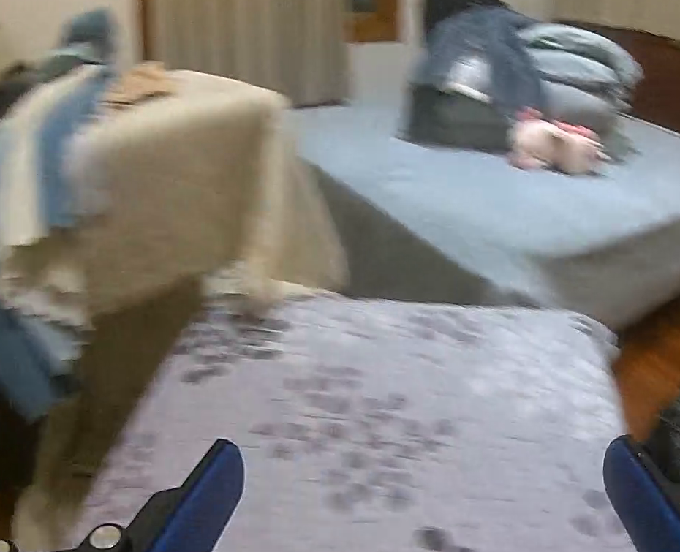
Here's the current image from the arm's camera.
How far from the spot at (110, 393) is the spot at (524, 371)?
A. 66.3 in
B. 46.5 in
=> B
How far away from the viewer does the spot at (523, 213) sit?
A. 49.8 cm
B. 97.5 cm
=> B
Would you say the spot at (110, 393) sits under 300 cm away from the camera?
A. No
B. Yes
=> B
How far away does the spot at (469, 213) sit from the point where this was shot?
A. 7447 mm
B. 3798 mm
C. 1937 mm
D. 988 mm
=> D
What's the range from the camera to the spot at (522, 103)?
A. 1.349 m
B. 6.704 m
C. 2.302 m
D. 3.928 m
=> A
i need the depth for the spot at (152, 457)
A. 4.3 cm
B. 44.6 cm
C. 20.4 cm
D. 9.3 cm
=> B
